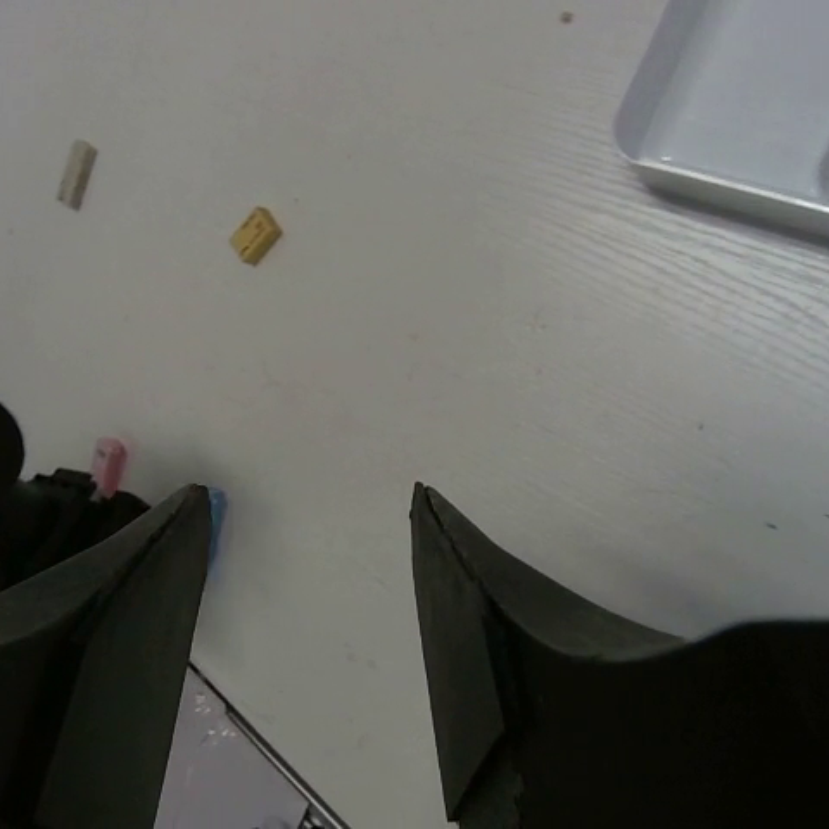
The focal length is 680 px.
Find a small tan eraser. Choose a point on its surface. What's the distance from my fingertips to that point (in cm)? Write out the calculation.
Where the fingertips would meet: at (310, 500), depth ≈ 14.9 cm
Small tan eraser: at (259, 232), depth ≈ 44.8 cm
Forward = object depth - fingertip depth = 44.8 - 14.9 = 29.9 cm
Right of the fingertips ≈ -4.6 cm
Down from the fingertips ≈ -14.4 cm
Total distance = √(forward² + right² + down²) = √(29.9² + (-4.6)² + (-14.4)²) = 33.5 cm
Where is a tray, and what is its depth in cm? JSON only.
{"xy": [755, 113], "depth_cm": 29.5}
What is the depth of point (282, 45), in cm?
44.8
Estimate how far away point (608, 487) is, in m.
0.337
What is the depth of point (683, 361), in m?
0.316
